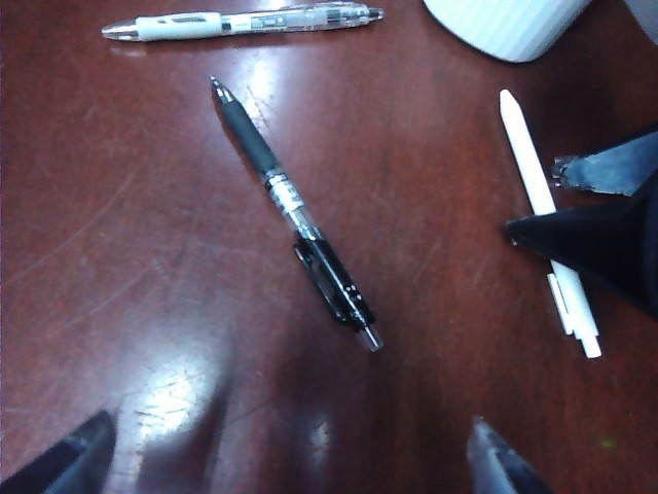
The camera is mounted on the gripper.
The Euclidean distance from the gripper fingertips to the black pen located at column 330, row 277 is 11.6cm.
Measured left/right from the fingertips, the white pen located at column 574, row 311 sits 12.3cm to the right.
In the gripper's forward direction, the gap from the tips to the white pen located at column 574, row 311 measures 12.1cm.
